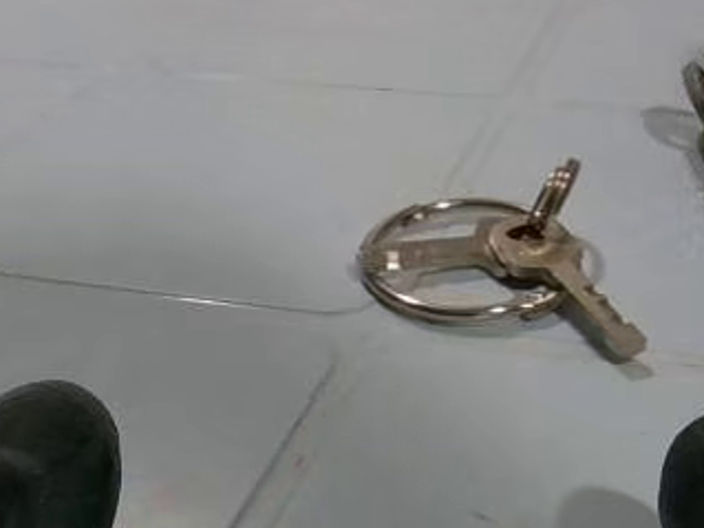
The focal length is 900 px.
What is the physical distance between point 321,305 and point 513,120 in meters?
0.095

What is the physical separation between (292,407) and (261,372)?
1.0 centimetres

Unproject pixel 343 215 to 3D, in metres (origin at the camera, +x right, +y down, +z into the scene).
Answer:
(-0.002, -0.010, 0.185)

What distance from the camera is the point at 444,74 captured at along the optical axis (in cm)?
25.9

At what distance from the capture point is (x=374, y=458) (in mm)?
125

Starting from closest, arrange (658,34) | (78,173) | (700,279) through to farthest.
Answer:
(700,279)
(78,173)
(658,34)

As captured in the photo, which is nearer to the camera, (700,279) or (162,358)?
(162,358)

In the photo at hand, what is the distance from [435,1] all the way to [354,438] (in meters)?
0.229

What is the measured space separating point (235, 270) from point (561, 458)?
0.235ft

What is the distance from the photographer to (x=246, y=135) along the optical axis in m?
0.221

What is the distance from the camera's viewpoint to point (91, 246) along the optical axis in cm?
17.5

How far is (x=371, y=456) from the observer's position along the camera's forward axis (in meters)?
0.126

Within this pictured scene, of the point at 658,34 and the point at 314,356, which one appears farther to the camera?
the point at 658,34

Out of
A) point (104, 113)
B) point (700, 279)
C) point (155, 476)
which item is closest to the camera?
point (155, 476)

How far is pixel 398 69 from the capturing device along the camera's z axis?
26.2cm

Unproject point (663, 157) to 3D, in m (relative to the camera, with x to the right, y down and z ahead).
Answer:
(0.071, -0.024, 0.210)

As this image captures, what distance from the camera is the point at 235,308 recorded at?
0.157 meters

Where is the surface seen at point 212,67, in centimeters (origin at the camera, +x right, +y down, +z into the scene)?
(-4.0, -5.6, 26.3)

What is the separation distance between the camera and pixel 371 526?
115mm

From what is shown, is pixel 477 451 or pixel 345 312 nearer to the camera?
pixel 477 451

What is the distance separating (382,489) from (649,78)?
0.582ft

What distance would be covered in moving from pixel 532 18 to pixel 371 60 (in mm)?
69

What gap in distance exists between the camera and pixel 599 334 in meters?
0.152
